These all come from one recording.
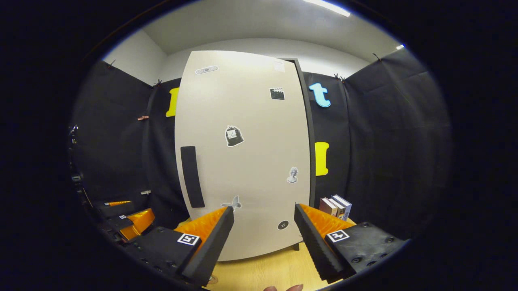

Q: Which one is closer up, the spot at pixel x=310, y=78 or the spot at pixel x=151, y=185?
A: the spot at pixel x=151, y=185
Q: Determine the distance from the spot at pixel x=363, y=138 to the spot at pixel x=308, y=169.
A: 82.7 centimeters
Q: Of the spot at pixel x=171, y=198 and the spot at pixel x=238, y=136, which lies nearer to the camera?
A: the spot at pixel x=238, y=136
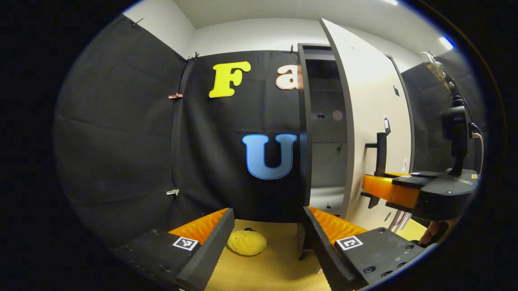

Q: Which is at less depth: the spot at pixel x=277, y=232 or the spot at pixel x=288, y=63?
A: the spot at pixel x=277, y=232
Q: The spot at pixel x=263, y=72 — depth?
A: 86.4 centimeters
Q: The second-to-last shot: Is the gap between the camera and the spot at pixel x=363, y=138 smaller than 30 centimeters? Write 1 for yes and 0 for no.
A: 0
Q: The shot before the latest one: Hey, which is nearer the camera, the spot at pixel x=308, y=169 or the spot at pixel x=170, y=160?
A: the spot at pixel x=308, y=169
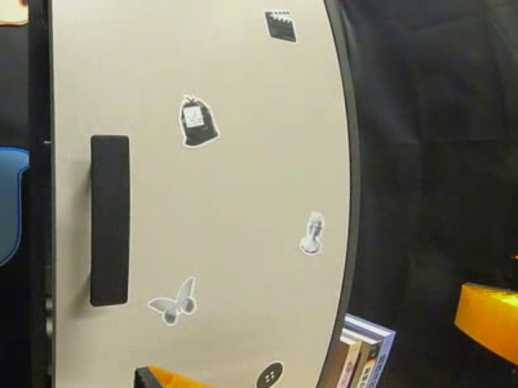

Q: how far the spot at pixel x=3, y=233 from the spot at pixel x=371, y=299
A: 111.1 centimeters
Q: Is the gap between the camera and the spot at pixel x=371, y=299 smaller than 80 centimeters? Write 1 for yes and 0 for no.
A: 0
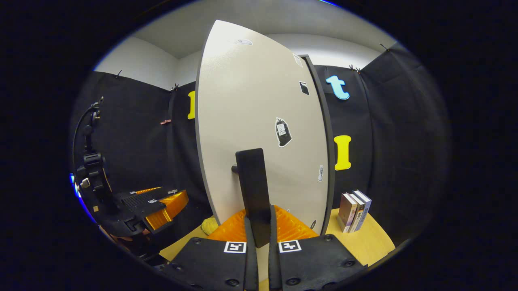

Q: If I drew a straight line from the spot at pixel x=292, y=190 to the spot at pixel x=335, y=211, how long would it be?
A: 77.9 centimeters
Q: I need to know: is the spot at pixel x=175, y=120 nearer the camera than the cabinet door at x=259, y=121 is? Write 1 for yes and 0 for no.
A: 0
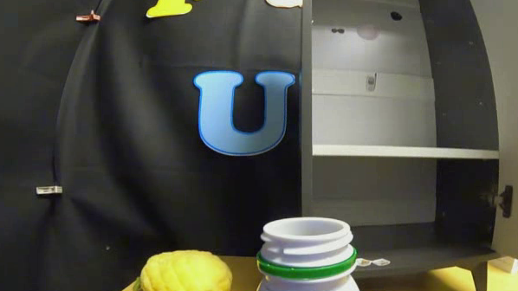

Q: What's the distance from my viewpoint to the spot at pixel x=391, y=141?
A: 63.1 centimeters
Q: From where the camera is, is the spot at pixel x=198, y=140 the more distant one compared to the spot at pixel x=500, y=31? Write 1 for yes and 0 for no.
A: 1
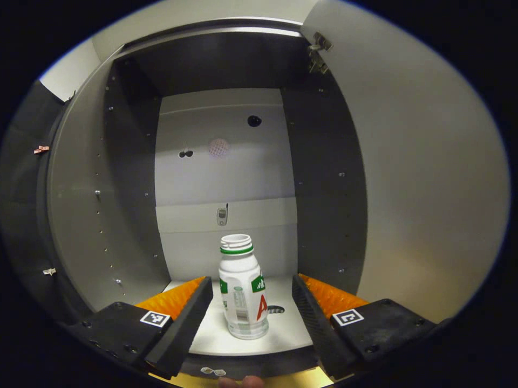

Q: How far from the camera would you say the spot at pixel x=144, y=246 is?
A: 29.3 centimeters
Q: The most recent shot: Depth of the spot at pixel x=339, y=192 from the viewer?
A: 21.9 centimeters
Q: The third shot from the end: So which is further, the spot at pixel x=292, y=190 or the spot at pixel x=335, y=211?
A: the spot at pixel x=335, y=211
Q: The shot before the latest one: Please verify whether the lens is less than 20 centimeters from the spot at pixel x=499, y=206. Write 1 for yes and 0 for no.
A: 0
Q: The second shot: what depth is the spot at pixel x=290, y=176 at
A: 81.6 centimeters
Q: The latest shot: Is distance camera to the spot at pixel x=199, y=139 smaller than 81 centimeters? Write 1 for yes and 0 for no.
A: 1
